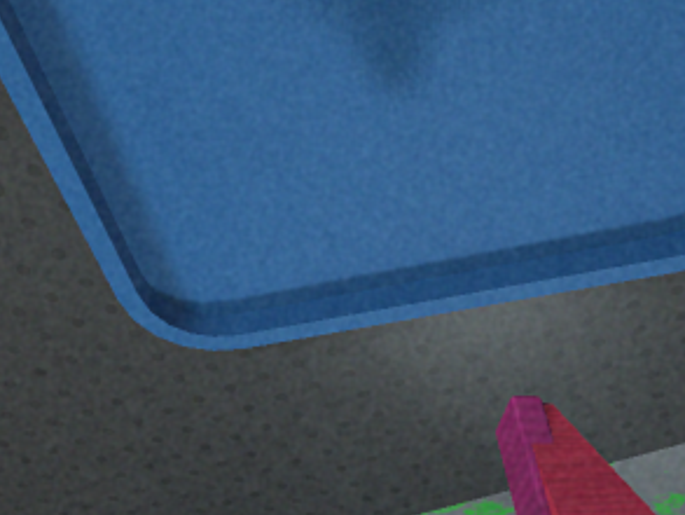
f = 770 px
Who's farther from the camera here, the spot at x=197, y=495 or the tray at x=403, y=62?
the spot at x=197, y=495
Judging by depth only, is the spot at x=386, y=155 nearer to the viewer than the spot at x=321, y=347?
yes
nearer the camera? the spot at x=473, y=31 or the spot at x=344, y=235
the spot at x=473, y=31
